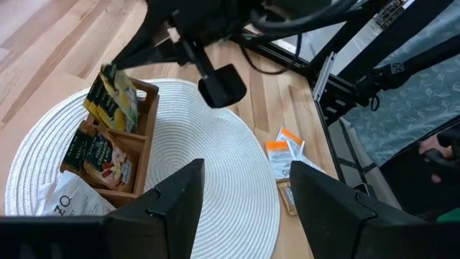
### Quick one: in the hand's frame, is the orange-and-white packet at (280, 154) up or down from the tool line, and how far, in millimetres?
149 down

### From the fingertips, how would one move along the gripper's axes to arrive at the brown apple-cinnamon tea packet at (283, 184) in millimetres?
86 right, then 186 down, then 278 forward

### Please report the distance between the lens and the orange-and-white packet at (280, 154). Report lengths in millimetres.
471

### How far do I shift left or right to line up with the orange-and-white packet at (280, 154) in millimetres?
88 right

